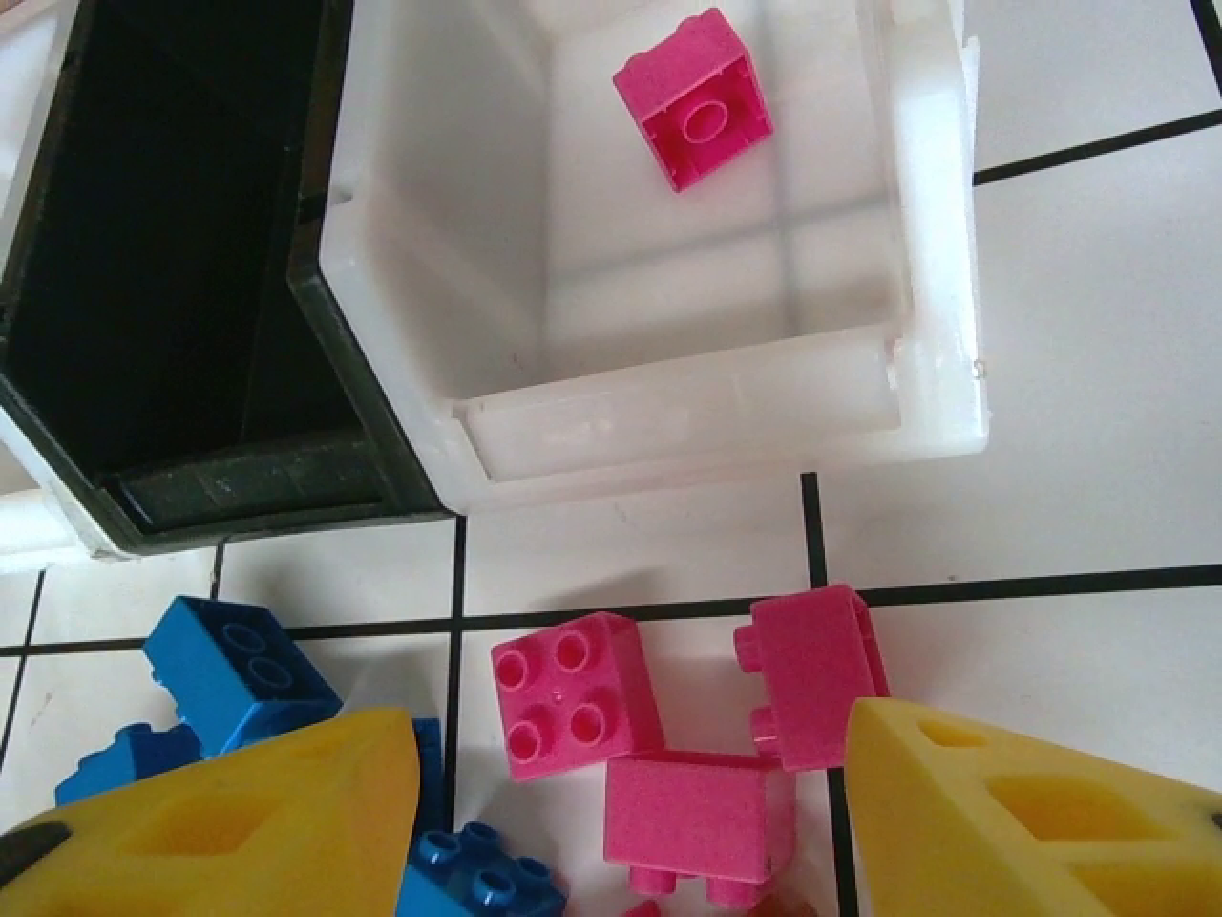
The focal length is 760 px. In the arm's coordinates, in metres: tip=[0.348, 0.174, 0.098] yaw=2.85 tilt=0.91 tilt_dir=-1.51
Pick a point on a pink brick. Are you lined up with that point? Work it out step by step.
Pink brick: pixel (812, 644)
Spot straight below the gripper: (752, 746)
Error right in the picture ≈ 0.014 m
Error up in the picture ≈ 0.018 m
Picture right, in the arm's axes = (cos(yaw), sin(yaw)) = (cos(2.85), sin(2.85)) = (-0.958, 0.287)
Picture up, in the arm's axes = (-sin(yaw), cos(yaw)) = (-0.287, -0.958)
Move = error right * picture right + error up * picture up = 0.014 * (-0.958, 0.287) + 0.018 * (-0.287, -0.958) = (-0.019, -0.013) m
Target = tip + move = (0.348, 0.174) + (-0.019, -0.013) = (0.329, 0.161) m
Distance to move = sqrt((-0.019)^2 + (-0.013)^2) = 0.023 m
Lined up (within 0.02 m)? 0.023 >= 0.02, so no
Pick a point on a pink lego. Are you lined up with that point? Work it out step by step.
Pink lego: pixel (694, 96)
Spot straight below the gripper: (752, 746)
Error right in the picture ≈ 0.000 m
Error up in the picture ≈ 0.156 m
Picture right, in the arm's axes = (cos(yaw), sin(yaw)) = (cos(2.85), sin(2.85)) = (-0.958, 0.287)
Picture up, in the arm's axes = (-sin(yaw), cos(yaw)) = (-0.287, -0.958)
Move = error right * picture right + error up * picture up = 0.000 * (-0.958, 0.287) + 0.156 * (-0.287, -0.958) = (-0.045, -0.149) m
Target = tip + move = (0.348, 0.174) + (-0.045, -0.149) = (0.303, 0.025) m
Distance to move = sqrt((-0.045)^2 + (-0.149)^2) = 0.156 m
Lined up (within 0.02 m)? 0.156 >= 0.02, so no
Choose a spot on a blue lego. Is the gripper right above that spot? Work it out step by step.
Blue lego: pixel (243, 686)
Spot straight below the gripper: (752, 746)
Error right in the picture ≈ -0.132 m
Error up in the picture ≈ 0.017 m
Picture right, in the arm's axes = (cos(yaw), sin(yaw)) = (cos(2.85), sin(2.85)) = (-0.958, 0.287)
Picture up, in the arm's axes = (-sin(yaw), cos(yaw)) = (-0.287, -0.958)
Move = error right * picture right + error up * picture up = -0.132 * (-0.958, 0.287) + 0.017 * (-0.287, -0.958) = (0.122, -0.054) m
Target = tip + move = (0.348, 0.174) + (0.122, -0.054) = (0.470, 0.120) m
Distance to move = sqrt(0.122^2 + (-0.054)^2) = 0.133 m
Lined up (within 0.02 m)? 0.133 >= 0.02, so no
